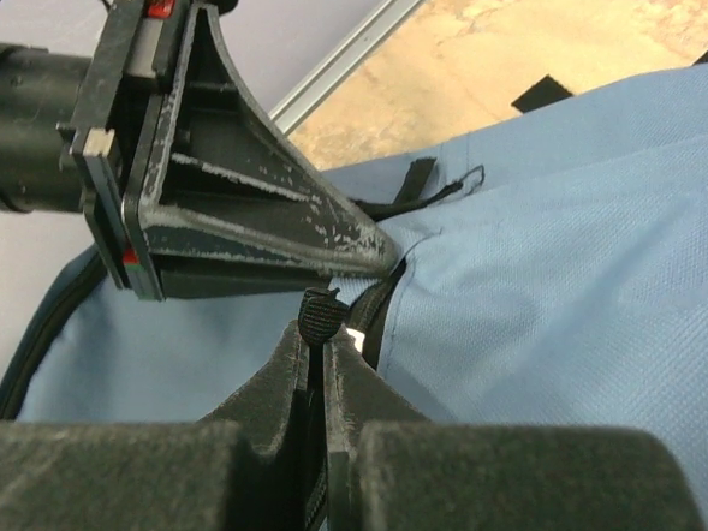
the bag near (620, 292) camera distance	14.3 cm
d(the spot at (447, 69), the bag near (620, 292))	24.6 cm
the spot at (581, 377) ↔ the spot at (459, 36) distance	28.8 cm
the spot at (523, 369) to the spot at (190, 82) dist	14.7 cm
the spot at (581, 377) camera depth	13.4 cm
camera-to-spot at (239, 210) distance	17.5 cm
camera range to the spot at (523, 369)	14.7 cm
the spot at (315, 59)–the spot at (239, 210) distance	34.7 cm
